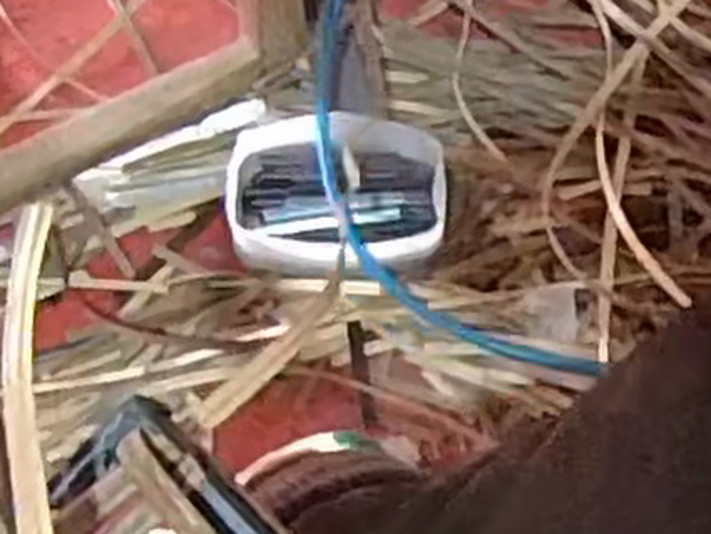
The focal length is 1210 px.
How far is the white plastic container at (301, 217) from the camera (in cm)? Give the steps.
Opposite edges: (224, 195), (448, 195)
True span ≈ 14.9 cm
Span in the image = 448 − 224 = 224 px
Distance = focal length × true span ÷ span in the image = 1210 × 14.9 ÷ 224 = 80.5 cm
